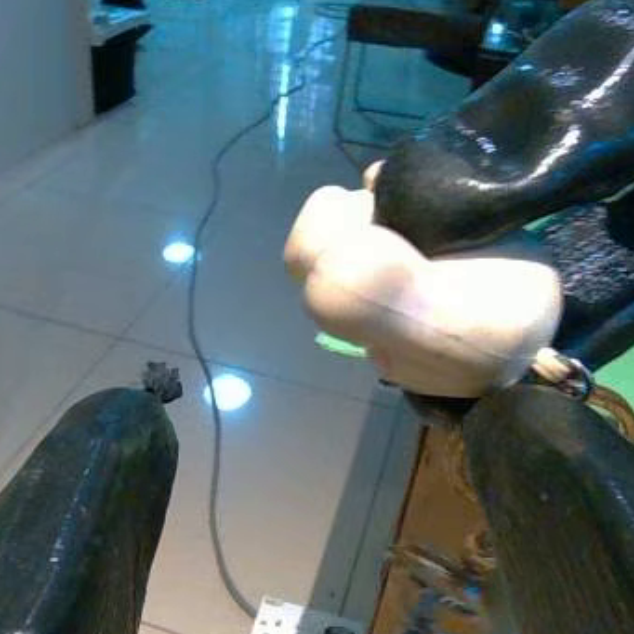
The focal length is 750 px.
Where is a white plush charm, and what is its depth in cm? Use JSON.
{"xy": [450, 326], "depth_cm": 9.0}
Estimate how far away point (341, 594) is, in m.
0.983
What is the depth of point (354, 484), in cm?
113.5
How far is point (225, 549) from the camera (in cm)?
102.6
